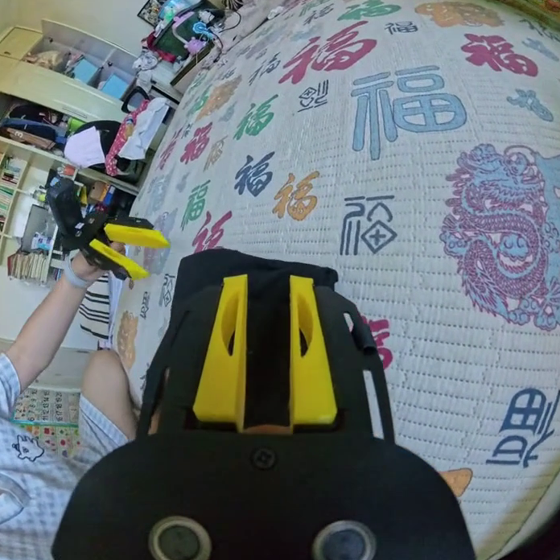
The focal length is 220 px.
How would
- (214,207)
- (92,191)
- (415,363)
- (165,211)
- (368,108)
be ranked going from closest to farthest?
(415,363) → (368,108) → (214,207) → (165,211) → (92,191)

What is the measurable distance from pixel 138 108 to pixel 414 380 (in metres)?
2.131

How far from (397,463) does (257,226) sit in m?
0.298

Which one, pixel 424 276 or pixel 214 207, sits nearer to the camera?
pixel 424 276

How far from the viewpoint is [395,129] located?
0.691 ft

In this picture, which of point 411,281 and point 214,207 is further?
point 214,207

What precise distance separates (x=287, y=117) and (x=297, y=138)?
0.071m

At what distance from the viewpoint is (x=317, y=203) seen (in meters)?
0.256

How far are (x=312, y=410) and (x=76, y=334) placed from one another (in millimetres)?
3448

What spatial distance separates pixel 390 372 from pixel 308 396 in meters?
0.145

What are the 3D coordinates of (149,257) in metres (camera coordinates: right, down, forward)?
(-0.362, -0.064, 0.555)

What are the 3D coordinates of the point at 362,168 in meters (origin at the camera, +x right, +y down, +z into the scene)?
(0.095, -0.126, 0.229)

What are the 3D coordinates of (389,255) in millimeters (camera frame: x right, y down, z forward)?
(102, -23, 196)

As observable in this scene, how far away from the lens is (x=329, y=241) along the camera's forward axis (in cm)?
23.7

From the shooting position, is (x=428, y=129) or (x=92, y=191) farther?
(x=92, y=191)

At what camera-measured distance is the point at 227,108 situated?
0.486 m

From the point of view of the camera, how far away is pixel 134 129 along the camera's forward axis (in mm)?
1110

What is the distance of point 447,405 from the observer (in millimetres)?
136

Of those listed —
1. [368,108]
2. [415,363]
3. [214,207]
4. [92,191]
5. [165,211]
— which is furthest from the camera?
[92,191]

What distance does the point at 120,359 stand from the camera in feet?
1.929

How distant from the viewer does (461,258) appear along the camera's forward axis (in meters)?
0.157

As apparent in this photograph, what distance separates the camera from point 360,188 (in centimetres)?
22.7

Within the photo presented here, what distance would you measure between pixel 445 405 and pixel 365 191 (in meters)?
0.216
